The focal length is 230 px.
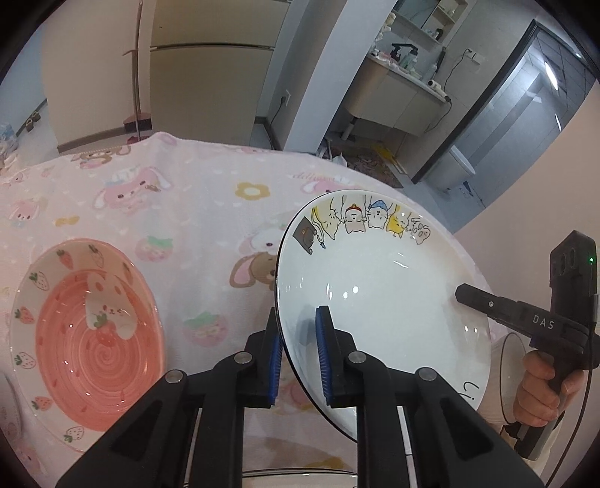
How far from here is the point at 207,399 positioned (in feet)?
0.186

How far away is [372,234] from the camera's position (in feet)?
0.634

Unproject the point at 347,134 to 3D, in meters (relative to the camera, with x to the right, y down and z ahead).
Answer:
(0.402, -1.008, 1.741)

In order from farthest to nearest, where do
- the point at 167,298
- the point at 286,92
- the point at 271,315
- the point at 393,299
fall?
the point at 286,92 > the point at 393,299 > the point at 167,298 > the point at 271,315

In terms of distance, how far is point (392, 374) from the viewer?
0.071m

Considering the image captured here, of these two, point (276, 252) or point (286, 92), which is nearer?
point (276, 252)

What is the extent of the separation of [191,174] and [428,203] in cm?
205.8

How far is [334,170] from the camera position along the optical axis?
29.1 cm

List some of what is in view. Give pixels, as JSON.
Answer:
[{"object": "bathroom doorway", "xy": [506, 105]}]

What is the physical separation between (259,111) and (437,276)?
168.0 cm

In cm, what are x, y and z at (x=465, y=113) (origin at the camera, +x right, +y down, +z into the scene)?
(127.1, -106.6, 117.2)

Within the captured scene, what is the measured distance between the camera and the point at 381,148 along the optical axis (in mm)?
1986

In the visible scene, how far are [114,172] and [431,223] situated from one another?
1.116 ft

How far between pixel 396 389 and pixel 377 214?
15.6 cm

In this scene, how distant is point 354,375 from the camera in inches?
2.81

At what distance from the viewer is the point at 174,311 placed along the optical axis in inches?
5.66

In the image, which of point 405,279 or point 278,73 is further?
point 278,73

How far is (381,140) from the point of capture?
2011 millimetres
